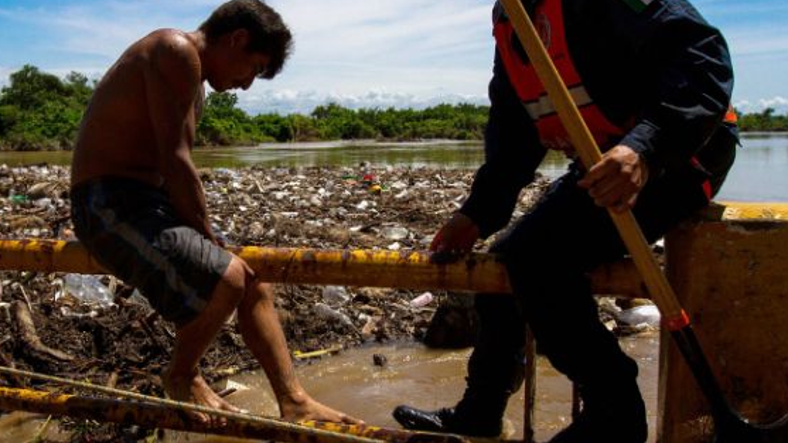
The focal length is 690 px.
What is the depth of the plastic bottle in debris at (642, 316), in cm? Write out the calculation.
Edges: (619, 317), (660, 316)
Actual size: about 27.9 cm
Apparent size = sqrt((660 - 619)^2 + (317 - 316)^2) = 41 px
Depth = focal length * actual size / apparent size = 690 * 27.9 / 41 = 469.5 cm
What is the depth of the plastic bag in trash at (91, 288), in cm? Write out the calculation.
Edges: (63, 288), (112, 291)
Actual size: about 34.4 cm
Apparent size = sqrt((112 - 63)^2 + (291 - 288)^2) = 49 px
Depth = focal length * actual size / apparent size = 690 * 34.4 / 49 = 484.4 cm
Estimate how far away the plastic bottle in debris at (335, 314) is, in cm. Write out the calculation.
Edges: (313, 307), (355, 325)
Actual size: about 31.0 cm
Apparent size = sqrt((355 - 313)^2 + (325 - 307)^2) = 46 px
Depth = focal length * actual size / apparent size = 690 * 31.0 / 46 = 465.0 cm
